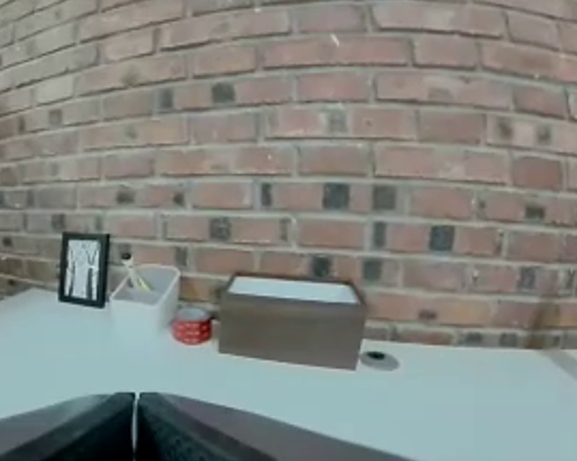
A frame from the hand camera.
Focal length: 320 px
Is point 121,402 further back in the scene than point 436,151? Return a boolean.
Answer: false
Is point 183,326 further back in the scene than point 200,305? Return a boolean.
Answer: false
Tell me the distance between point 202,264 and point 121,402. In m, please.
Answer: 0.495 m
Depth estimate for point 324,108, please. In m, please.
Answer: 0.531 m
Please report the distance between the lens and point 301,108. In m, please.
Answer: 0.531 m
Distance of point 202,264 from the lens? In m, please.
Answer: 0.571 m
How much is the distance from point 301,108 to point 183,326? In m, please.
Answer: 0.395 m
Roughly how far is point 200,305 from point 324,108 in the actual scene? In m, please.
Answer: 0.403 m
